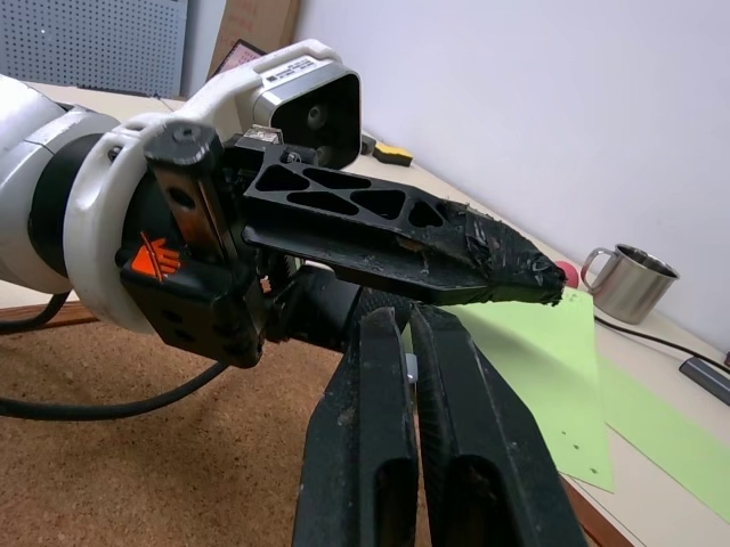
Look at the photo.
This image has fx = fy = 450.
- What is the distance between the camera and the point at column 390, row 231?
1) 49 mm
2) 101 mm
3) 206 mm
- 2)
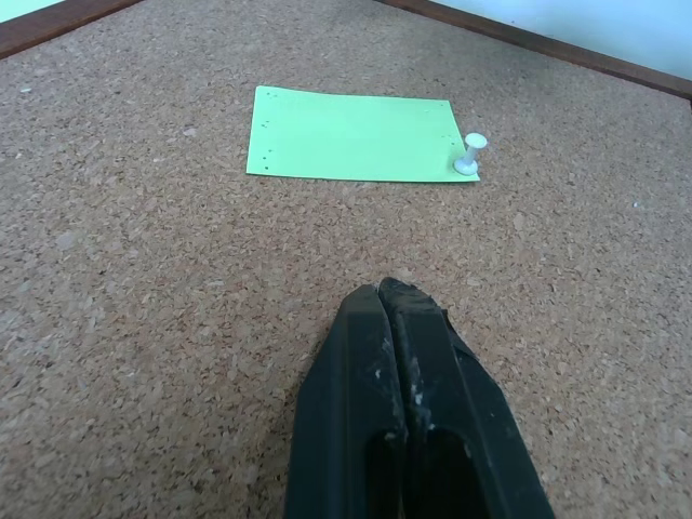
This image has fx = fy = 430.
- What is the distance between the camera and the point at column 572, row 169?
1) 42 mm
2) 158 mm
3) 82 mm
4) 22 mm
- 2)
